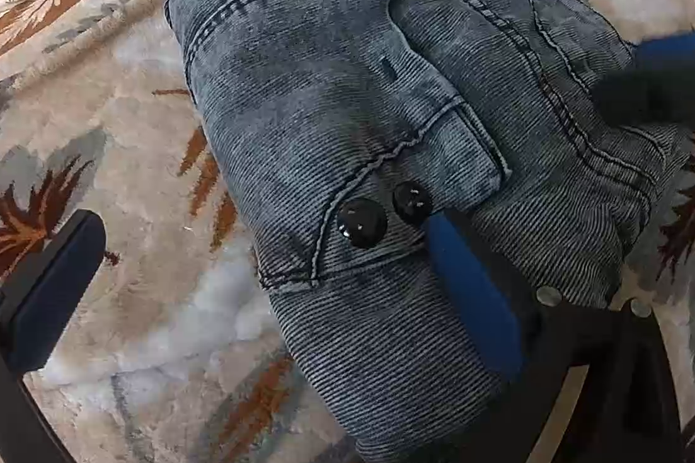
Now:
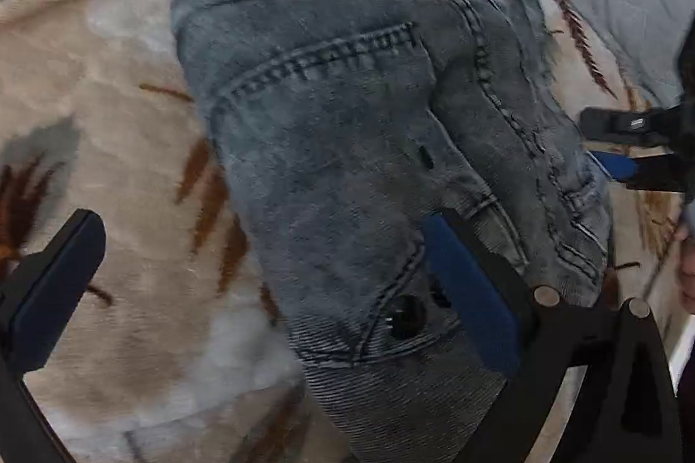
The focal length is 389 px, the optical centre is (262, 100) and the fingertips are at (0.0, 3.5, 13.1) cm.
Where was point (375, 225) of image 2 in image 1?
[319, 128]
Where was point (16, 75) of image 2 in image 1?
[60, 108]
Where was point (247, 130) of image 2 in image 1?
[202, 69]
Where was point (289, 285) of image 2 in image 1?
[247, 206]
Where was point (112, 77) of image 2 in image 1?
[131, 91]
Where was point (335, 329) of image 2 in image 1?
[288, 242]
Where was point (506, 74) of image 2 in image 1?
out of view
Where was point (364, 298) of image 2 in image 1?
[311, 201]
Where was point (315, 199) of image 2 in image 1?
[260, 115]
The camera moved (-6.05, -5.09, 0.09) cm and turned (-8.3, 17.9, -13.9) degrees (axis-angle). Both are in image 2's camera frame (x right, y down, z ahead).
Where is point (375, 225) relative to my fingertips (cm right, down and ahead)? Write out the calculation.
Match in image 1: (319, 128)
Lens distortion: small
Corrected for the turn = (319, 128) rotated by (8.3, -17.9, 13.9) degrees = (196, 70)
Parallax in x = 196 - 375 = -179 px
Pixels from centre = 196 - 262 = -66 px
Depth = (focal length * move right - pixels from centre * move ahead) / parallax = (389 * (-6.05) - (-66) * 0.09) / (-179) = (-2353.45 - (-5.94)) / (-179) = -2347.51 / (-179) = 13.1 cm
Right of the camera: about 4.1 cm
Down from the camera: about 4.5 cm
From the fingertips = (right, down, depth) - fingertips = (4.1, 4.5, 13.1) - (0.0, 3.5, 13.1) = (4.1, 1.0, 0.0) cm
Between the fingers? maybe
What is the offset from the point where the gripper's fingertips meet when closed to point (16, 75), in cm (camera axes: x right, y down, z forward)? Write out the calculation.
Match in image 1: (60, 108)
Lens distortion: large, but it mostly cancels out here
Corrected for the turn = (60, 108) rotated by (8.3, -17.9, 13.9) degrees = (-124, -35)
Parallax in x = -124 - 16 = -140 px
Pixels from centre = -124 - 262 = -386 px
Depth = (focal length * move right - pixels from centre * move ahead) / parallax = (389 * (-6.05) - (-386) * 0.09) / (-140) = (-2353.45 - (-34.74)) / (-140) = -2318.71 / (-140) = 16.6 cm
Right of the camera: about -12.3 cm
Down from the camera: about -1.2 cm
From the fingertips = (right, down, depth) - fingertips = (-12.3, -1.2, 16.6) - (0.0, 3.5, 13.1) = (-12.3, -4.7, 3.5) cm
Between the fingers? no
